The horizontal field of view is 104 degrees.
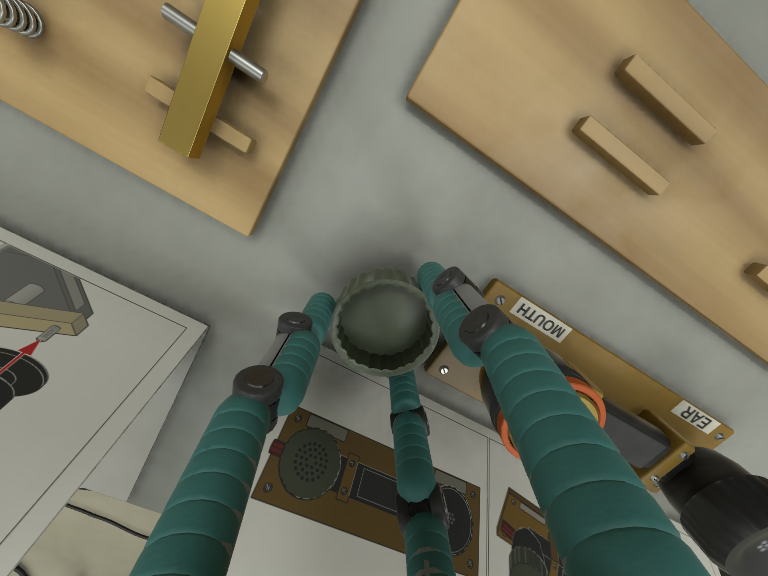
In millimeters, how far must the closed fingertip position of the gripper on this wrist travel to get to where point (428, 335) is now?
26

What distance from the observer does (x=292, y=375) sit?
0.101 m

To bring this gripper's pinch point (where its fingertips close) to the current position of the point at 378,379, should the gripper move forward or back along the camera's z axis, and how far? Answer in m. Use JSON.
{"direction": "forward", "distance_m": 0.040}

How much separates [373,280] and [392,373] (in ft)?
0.187

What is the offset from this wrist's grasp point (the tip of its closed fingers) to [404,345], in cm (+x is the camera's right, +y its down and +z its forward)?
(1.2, 1.3, 1.8)

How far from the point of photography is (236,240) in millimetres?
179

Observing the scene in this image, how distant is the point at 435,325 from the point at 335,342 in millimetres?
55

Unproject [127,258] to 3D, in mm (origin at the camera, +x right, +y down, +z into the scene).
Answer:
(-155, -18, 181)

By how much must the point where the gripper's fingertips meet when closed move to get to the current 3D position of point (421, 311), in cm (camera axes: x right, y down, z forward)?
(2.1, -0.8, 1.1)

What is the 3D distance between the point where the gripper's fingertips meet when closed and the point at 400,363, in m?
0.025

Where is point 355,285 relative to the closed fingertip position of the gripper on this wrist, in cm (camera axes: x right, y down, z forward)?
(-1.6, -2.3, -0.8)

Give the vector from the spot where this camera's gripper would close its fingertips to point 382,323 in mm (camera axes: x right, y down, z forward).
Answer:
(-2, -1, 13)

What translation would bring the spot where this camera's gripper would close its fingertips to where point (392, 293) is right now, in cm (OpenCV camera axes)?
(0.4, -1.9, 0.6)

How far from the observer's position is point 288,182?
168 mm

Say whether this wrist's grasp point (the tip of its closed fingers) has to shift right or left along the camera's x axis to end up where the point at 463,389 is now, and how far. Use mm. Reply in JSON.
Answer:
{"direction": "right", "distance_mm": 55}

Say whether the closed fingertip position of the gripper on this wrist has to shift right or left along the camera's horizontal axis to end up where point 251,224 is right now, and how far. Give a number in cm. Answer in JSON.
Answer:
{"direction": "left", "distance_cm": 7.4}

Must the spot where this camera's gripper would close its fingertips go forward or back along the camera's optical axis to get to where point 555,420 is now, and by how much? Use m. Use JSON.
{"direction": "back", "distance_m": 0.112}

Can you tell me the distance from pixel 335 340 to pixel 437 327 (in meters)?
0.056

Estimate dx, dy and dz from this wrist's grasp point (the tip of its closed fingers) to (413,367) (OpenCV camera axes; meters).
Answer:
(0.016, 0.023, 0.005)

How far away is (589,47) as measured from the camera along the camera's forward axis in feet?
0.465
